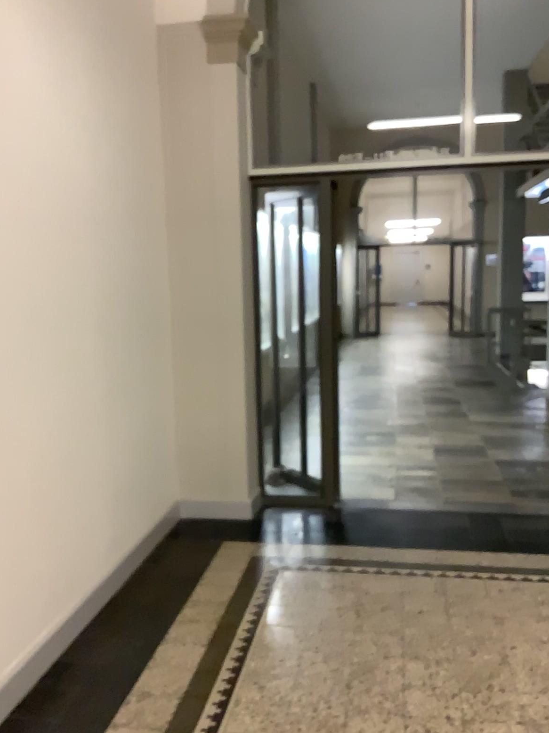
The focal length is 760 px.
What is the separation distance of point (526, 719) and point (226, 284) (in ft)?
9.35

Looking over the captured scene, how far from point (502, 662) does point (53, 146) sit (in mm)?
2751

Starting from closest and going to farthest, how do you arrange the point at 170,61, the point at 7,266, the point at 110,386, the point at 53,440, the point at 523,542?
the point at 7,266 < the point at 53,440 < the point at 110,386 < the point at 523,542 < the point at 170,61

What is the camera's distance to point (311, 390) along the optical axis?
497cm

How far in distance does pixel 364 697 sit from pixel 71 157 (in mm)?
2506

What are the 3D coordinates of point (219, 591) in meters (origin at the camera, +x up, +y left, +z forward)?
(-1.10, 0.27, 3.68)

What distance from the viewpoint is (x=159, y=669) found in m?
2.94

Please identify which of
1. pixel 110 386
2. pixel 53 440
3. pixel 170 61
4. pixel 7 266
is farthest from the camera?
pixel 170 61

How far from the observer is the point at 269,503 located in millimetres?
4891

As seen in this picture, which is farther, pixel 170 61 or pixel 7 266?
pixel 170 61

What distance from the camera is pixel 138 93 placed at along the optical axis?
4.28m

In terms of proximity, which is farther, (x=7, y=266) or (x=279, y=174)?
(x=279, y=174)

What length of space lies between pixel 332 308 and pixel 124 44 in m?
1.98

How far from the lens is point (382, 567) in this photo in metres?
3.94

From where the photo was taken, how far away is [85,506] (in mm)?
3470

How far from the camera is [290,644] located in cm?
314

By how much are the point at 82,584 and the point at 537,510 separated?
9.14ft

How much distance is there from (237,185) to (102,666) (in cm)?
277

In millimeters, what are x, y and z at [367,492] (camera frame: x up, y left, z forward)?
(-813, -602, 4891)

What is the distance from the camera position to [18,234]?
2.83 m

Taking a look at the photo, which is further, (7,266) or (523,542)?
(523,542)

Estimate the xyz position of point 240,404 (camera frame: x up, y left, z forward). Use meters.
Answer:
(-0.23, 0.21, 4.66)

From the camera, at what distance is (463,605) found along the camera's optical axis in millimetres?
3475
